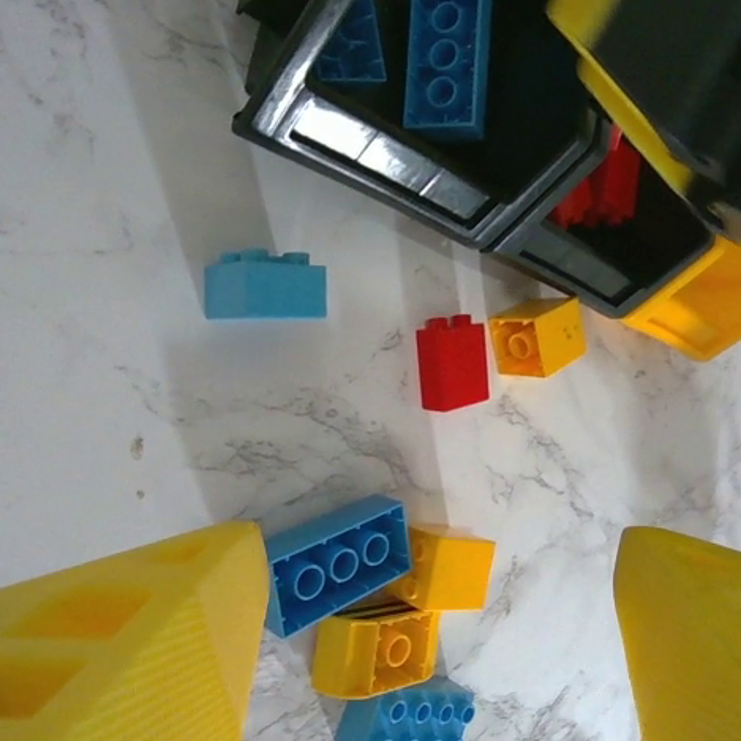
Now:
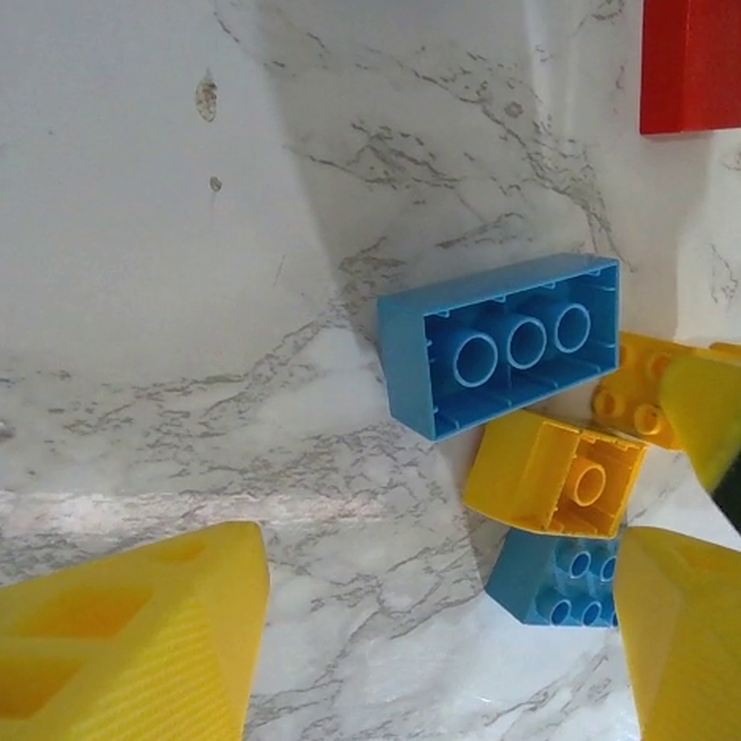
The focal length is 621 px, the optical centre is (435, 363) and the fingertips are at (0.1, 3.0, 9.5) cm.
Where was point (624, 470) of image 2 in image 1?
[423, 631]
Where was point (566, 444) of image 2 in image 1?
[371, 633]
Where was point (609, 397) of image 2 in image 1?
[410, 583]
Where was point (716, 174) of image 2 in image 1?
[484, 421]
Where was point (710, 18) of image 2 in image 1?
[453, 342]
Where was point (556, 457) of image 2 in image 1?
[367, 643]
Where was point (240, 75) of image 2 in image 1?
[158, 430]
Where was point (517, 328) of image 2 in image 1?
[336, 557]
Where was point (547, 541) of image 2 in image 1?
[372, 700]
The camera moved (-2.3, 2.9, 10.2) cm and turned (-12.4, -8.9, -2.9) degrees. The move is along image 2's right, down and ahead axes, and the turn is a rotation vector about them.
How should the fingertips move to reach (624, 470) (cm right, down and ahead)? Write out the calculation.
Match in image 1: (423, 631)
Lens distortion: small
Without the rotation = (423, 631) rotated by (12.4, 8.9, 2.9) degrees = (508, 486)
Shift in x = 508 - 624 = -116 px
Pixels from centre = 508 - 435 = 73 px
Depth = (focal length * move right - pixels from centre * move ahead) / shift = (621 * (-2.3) - 73 * 10.2) / (-116) = (-1428.3 - 744.6) / (-116) = -2172.9 / (-116) = 18.7 cm
Right of the camera = (x - centre x) * depth / focal length = (624 - 435) * 18.7 / 621 = 5.7 cm
Down from the camera = (y - centre y) * depth / focal length = (470 - 363) * 18.7 / 621 = 3.2 cm
Offset = (right, down, depth) - fingertips = (5.7, 3.2, 18.7) - (0.1, 3.0, 9.5) = (5.6, 0.2, 9.2) cm
Between the fingers? no
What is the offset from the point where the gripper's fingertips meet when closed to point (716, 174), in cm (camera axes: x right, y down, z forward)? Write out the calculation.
Match in image 1: (484, 421)
Lens distortion: small
Without the rotation = (484, 421) rotated by (12.4, 8.9, 2.9) degrees = (584, 291)
Shift in x = 584 - 716 = -132 px
Pixels from centre = 584 - 435 = 149 px
Depth = (focal length * move right - pixels from centre * move ahead) / shift = (621 * (-2.3) - 149 * 10.2) / (-132) = (-1428.3 - 1519.8) / (-132) = -2948.1 / (-132) = 22.3 cm
Right of the camera: about 10.2 cm
Down from the camera: about -6.9 cm
Offset = (right, down, depth) - fingertips = (10.2, -6.9, 22.3) - (0.1, 3.0, 9.5) = (10.1, -9.9, 12.8) cm
Between the fingers? no
